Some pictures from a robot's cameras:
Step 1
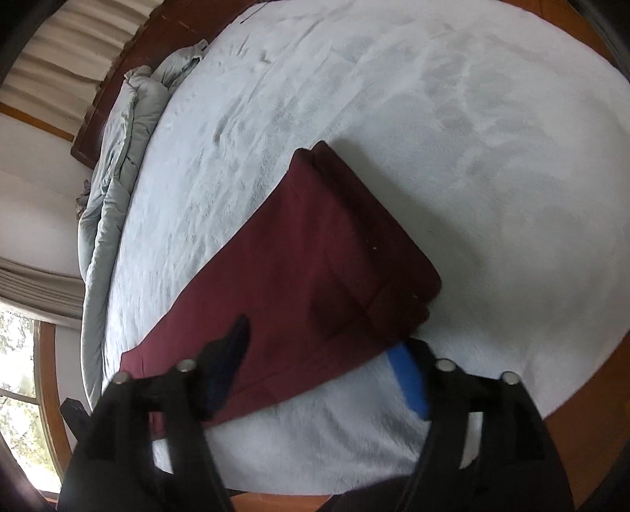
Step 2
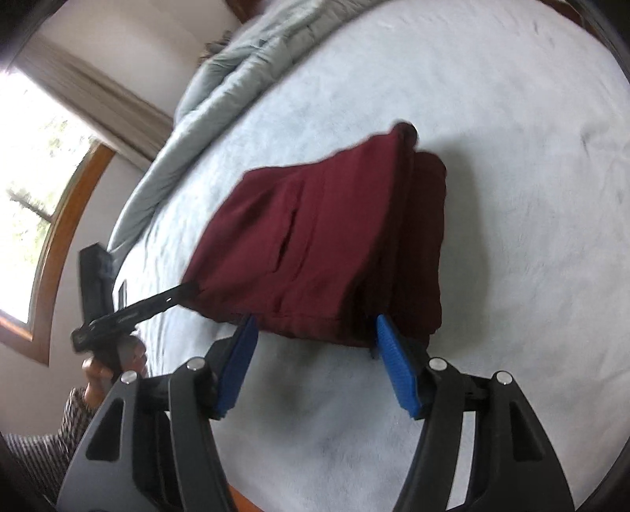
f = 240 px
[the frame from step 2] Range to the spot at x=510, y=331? 12.9 cm
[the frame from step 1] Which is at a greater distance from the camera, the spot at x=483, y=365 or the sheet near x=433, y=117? the sheet near x=433, y=117
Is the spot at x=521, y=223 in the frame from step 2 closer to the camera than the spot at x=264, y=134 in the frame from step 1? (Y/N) Y
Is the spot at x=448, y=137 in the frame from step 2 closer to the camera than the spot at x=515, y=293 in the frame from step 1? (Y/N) N
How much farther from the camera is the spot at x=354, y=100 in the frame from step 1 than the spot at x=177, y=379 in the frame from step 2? 14.3 cm
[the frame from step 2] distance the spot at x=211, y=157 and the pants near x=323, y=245 62.6 cm
